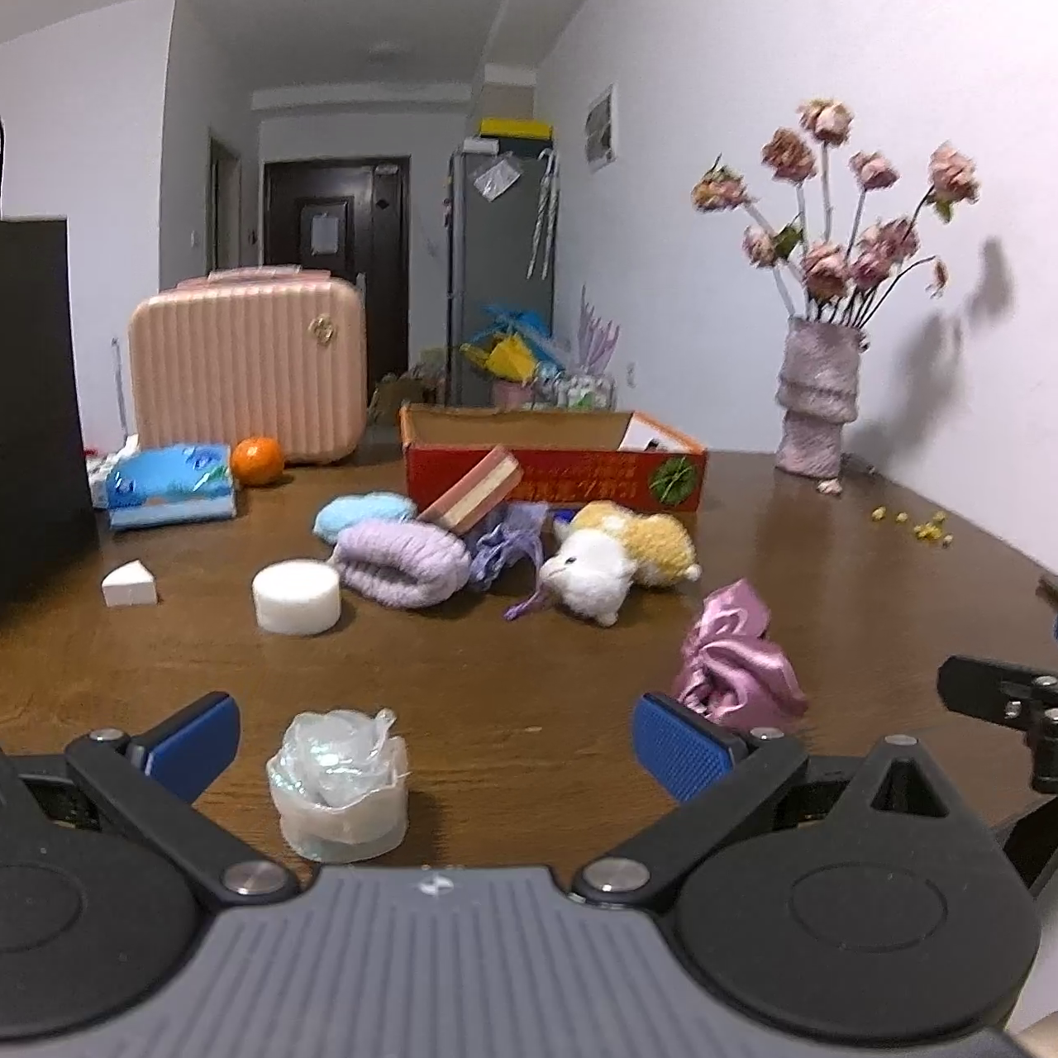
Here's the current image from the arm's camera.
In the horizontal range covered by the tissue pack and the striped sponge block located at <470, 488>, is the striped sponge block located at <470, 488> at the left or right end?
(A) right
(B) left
(A)
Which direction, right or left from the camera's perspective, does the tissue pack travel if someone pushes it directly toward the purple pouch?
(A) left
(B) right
(B)
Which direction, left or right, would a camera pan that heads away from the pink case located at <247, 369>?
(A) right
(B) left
(A)
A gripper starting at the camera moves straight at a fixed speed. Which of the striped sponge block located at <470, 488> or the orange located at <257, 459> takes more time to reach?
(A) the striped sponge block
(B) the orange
(B)
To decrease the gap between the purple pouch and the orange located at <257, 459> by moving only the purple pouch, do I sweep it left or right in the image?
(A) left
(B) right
(A)
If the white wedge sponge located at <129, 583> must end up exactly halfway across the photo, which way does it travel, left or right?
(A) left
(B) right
(B)
